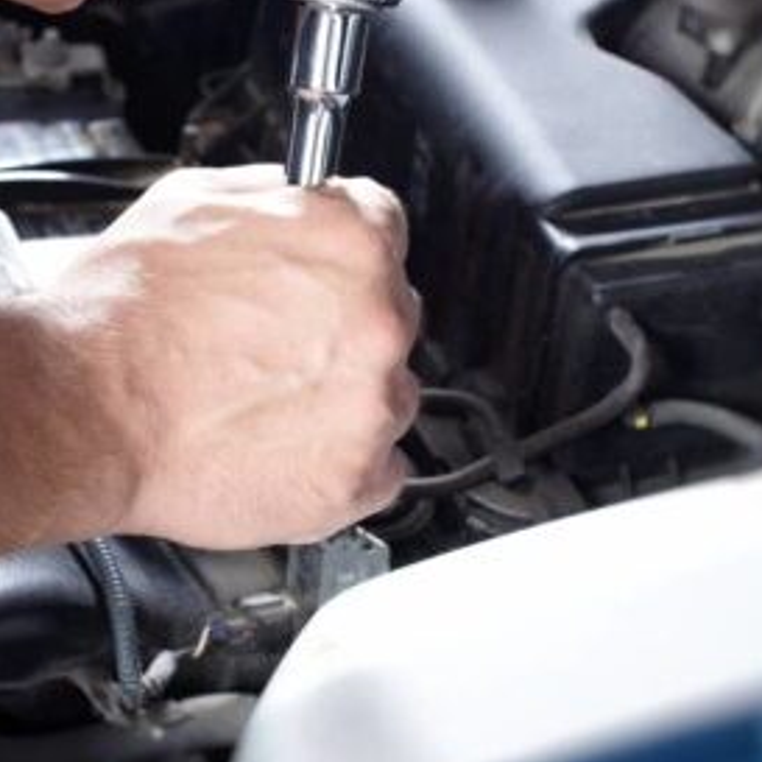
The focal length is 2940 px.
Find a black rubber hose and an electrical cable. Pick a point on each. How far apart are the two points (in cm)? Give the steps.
Black rubber hose: at (104, 743), depth ≈ 75.3 cm
Electrical cable: at (556, 428), depth ≈ 82.2 cm
Offset across the image ≈ 14.7 cm
Depth offset = 82.2 - 75.3 = 6.9 cm
Distance = √(offset across the image² + depth offset²) = √(14.7² + 6.9²) = 16.2 cm
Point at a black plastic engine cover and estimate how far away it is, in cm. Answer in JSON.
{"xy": [562, 152], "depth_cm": 83.6}
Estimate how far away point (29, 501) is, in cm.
76.0
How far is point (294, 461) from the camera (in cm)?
80.1
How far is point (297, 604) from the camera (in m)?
0.821
